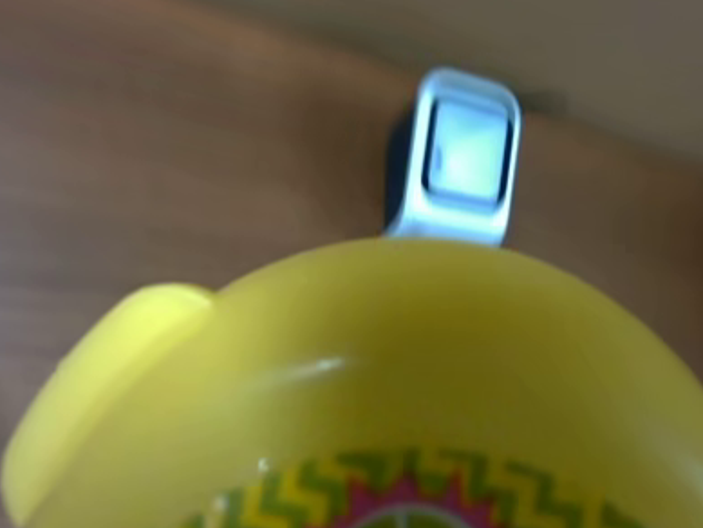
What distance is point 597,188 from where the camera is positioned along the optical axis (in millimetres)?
584

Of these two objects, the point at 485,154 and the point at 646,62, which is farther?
the point at 646,62

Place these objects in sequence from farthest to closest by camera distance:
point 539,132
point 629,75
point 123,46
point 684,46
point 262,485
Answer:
1. point 539,132
2. point 629,75
3. point 684,46
4. point 123,46
5. point 262,485

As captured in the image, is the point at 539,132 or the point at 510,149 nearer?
the point at 510,149

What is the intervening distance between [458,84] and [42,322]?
32.0cm

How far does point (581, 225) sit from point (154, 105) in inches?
15.57

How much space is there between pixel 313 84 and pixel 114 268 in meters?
0.22

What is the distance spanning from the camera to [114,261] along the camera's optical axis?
397 mm

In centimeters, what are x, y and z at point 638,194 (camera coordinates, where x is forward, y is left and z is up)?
(60.6, -31.1, 7.5)

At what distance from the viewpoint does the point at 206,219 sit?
1.402 feet

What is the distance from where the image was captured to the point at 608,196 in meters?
0.59

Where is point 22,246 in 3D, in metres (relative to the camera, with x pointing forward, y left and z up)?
(0.380, 0.202, 0.011)

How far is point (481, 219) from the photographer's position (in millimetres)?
434

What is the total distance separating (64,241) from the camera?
0.39 m

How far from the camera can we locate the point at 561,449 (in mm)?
72

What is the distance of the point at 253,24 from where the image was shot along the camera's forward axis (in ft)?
1.62

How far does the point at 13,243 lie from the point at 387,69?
32.8 centimetres

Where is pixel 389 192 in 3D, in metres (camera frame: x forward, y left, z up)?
(0.467, -0.031, 0.057)

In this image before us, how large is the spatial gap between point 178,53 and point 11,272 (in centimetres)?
20.1

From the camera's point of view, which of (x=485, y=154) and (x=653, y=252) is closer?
(x=485, y=154)

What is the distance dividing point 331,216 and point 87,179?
0.17 meters

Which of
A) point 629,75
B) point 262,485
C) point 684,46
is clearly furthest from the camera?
point 629,75

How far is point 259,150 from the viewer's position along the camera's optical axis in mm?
458
